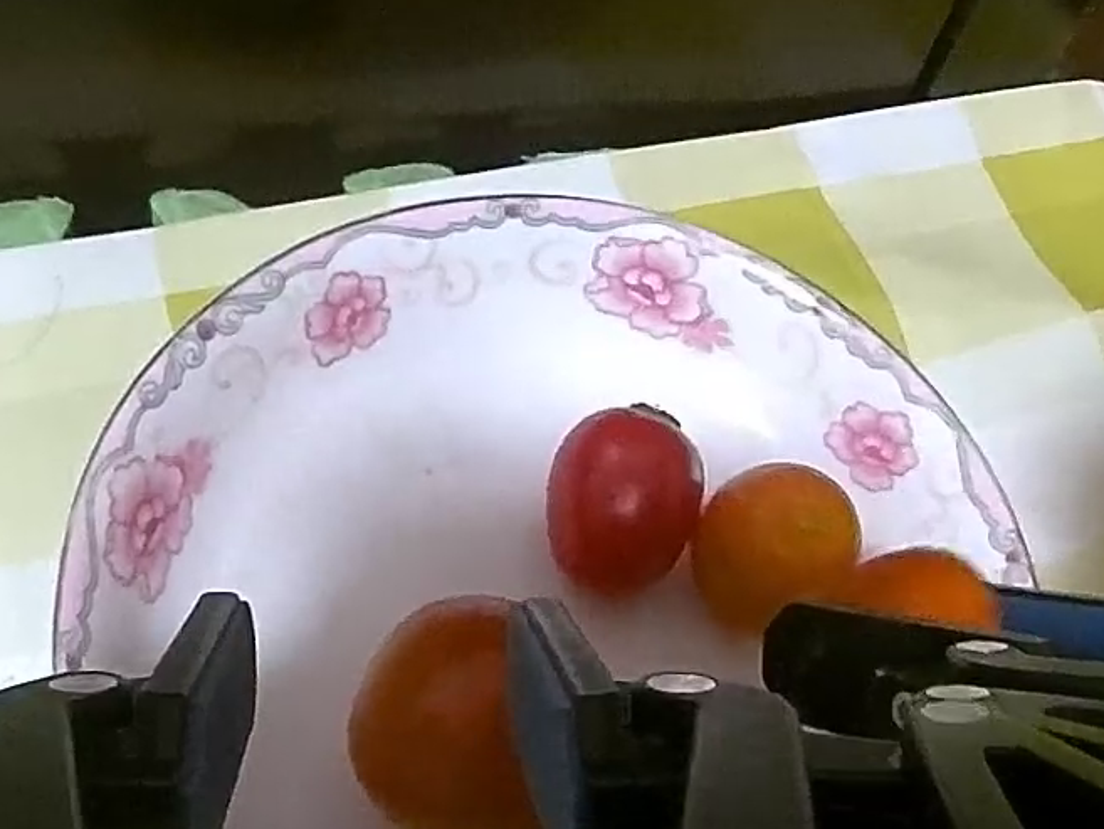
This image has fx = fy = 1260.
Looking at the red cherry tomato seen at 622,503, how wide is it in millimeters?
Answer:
30 millimeters
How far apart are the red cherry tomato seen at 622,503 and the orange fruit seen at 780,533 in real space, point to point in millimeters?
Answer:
30 millimeters
